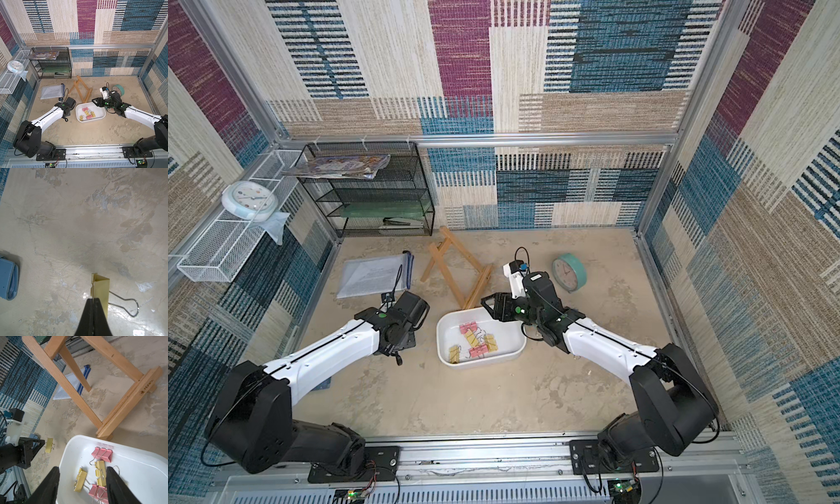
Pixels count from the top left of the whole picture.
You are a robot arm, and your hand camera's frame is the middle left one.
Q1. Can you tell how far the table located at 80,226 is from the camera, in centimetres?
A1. about 17.4 cm

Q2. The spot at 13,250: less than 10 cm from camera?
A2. nope

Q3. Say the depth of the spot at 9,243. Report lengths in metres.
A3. about 0.235 m

